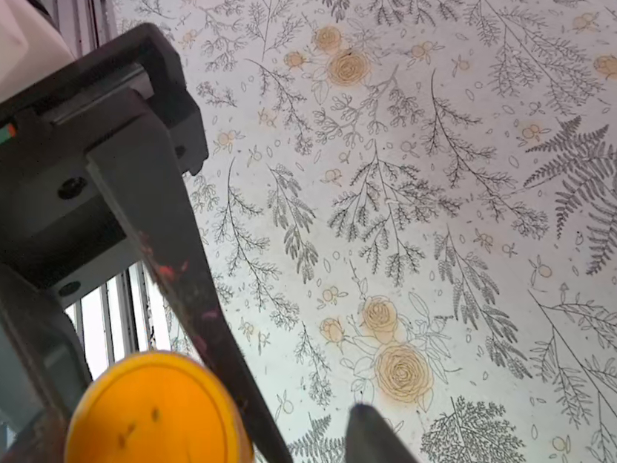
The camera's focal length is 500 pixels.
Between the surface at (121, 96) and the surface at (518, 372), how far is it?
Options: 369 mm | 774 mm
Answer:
369 mm
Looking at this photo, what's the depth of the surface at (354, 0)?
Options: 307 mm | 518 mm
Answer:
518 mm
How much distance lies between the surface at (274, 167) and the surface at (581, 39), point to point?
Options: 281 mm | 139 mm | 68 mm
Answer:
281 mm
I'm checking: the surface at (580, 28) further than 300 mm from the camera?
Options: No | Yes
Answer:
Yes
